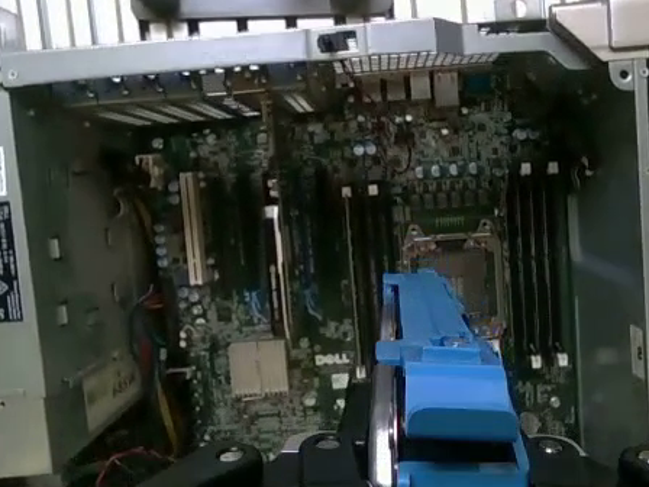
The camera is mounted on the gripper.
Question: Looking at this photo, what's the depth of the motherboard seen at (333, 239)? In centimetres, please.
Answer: Approx. 45.2 cm

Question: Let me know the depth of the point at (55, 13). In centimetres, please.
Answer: Approx. 48.0 cm

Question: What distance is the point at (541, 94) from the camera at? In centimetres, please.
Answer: Approx. 42.5 cm

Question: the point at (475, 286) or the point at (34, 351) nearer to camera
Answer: The point at (34, 351)

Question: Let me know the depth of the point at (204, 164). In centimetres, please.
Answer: Approx. 45.8 cm

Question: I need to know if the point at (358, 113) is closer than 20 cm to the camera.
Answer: Nope

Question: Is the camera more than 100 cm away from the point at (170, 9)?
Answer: Nope

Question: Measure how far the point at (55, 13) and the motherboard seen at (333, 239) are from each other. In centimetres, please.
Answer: Approx. 29.2 cm

